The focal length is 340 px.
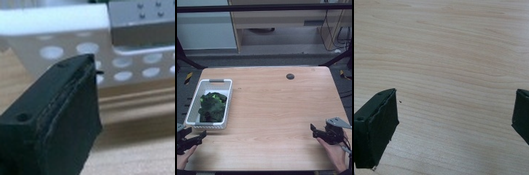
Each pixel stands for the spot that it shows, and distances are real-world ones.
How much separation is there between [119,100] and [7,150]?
117 millimetres

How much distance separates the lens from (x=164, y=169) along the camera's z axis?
0.17 metres

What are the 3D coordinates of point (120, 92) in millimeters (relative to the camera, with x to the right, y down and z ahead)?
(18, 3, 189)

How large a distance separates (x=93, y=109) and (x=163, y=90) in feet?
0.31

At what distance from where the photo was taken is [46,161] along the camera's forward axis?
0.242 feet

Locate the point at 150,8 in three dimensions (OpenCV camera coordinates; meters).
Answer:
(0.021, -0.027, 0.115)

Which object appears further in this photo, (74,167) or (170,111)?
(170,111)

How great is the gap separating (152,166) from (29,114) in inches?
4.23

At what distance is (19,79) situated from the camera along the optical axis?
199mm

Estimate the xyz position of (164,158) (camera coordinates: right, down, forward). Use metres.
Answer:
(0.038, 0.035, 0.168)

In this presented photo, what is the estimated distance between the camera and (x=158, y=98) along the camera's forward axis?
0.18 metres

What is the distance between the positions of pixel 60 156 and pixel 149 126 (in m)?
0.10

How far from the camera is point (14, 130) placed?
72mm

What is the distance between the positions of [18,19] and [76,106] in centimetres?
4.5

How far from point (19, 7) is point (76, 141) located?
106 mm

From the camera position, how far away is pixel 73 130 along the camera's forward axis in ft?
0.28

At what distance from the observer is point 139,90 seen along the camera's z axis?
0.615 feet

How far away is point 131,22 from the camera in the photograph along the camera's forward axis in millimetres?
114

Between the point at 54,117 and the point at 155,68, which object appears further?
the point at 155,68

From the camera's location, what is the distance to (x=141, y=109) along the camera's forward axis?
0.18 meters
